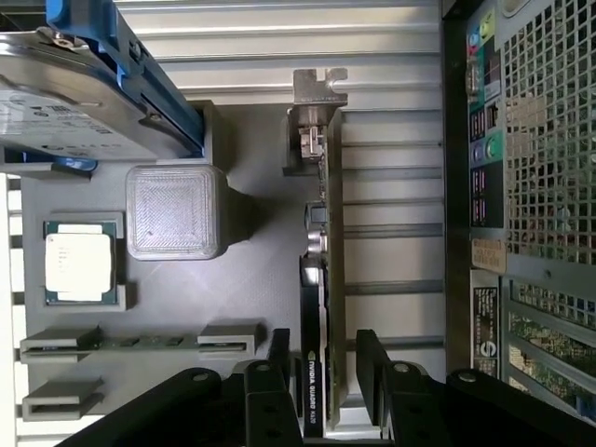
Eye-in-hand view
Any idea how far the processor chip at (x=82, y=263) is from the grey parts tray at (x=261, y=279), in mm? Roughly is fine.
114mm
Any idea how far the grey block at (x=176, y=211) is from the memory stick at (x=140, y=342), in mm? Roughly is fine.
169mm
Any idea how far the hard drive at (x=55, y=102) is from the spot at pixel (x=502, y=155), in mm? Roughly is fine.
209mm
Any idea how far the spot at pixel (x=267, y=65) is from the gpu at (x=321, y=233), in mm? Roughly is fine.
141mm
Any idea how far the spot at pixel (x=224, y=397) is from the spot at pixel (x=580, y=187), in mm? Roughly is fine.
150mm
